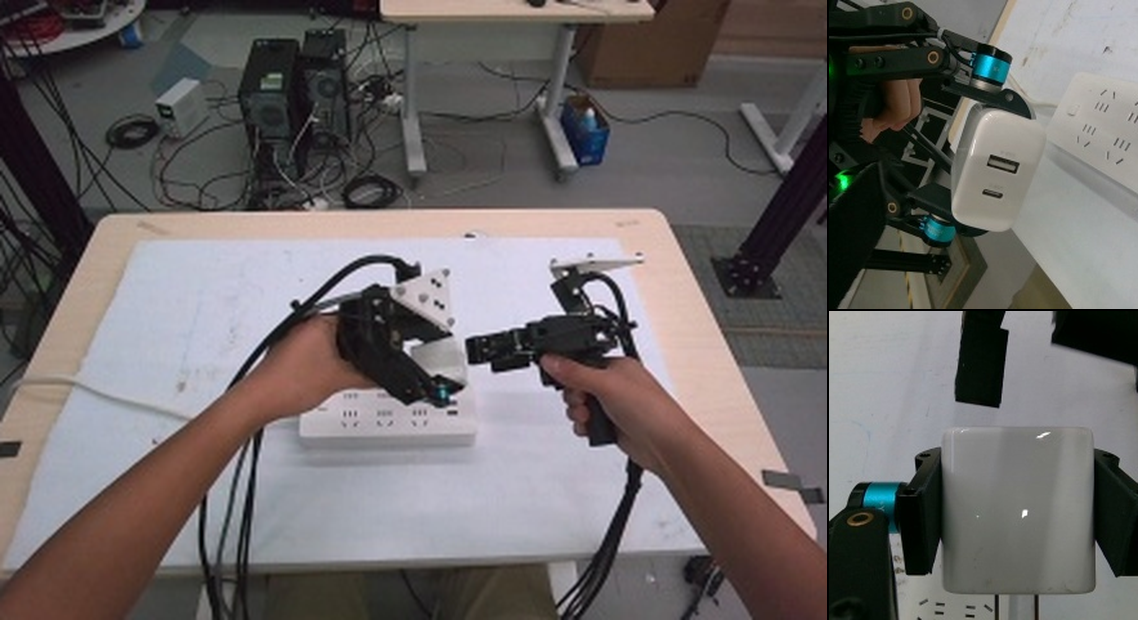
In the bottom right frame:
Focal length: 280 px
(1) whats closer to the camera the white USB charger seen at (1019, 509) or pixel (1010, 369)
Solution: The white USB charger seen at (1019, 509)
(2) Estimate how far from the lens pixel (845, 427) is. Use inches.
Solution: About 13.2 inches
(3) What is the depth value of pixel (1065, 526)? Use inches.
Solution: About 3.3 inches
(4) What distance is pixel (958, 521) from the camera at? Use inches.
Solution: About 3.4 inches
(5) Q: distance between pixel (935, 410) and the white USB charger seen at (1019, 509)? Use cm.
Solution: About 26.4 centimetres
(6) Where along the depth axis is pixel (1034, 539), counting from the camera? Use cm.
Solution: About 8.5 centimetres
